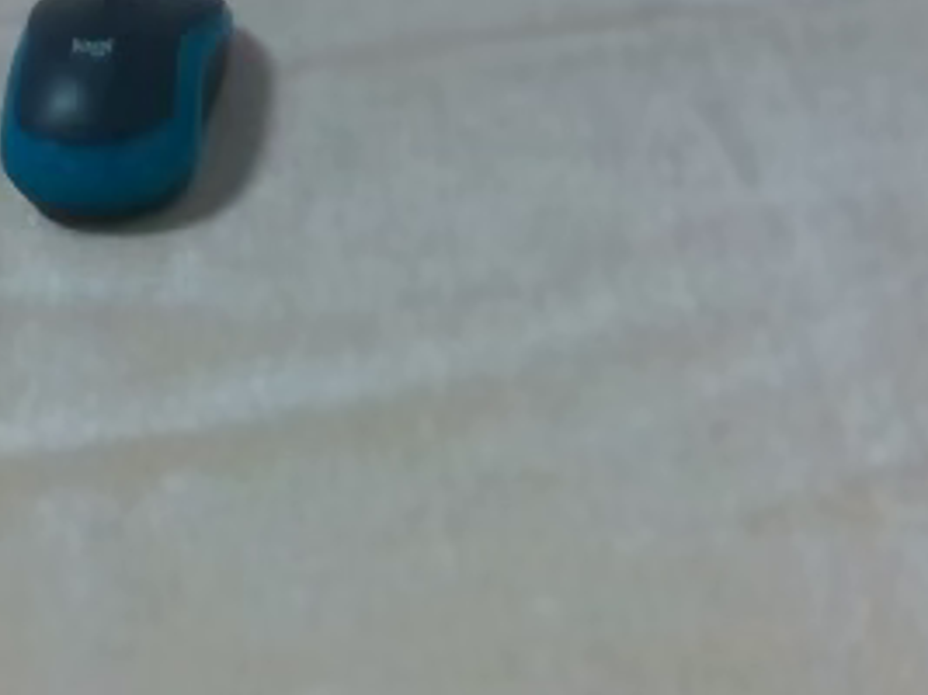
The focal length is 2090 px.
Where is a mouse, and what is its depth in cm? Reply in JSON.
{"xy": [109, 92], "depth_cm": 54.7}
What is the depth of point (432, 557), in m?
0.475
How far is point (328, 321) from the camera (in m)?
0.532
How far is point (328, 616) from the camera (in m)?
0.466
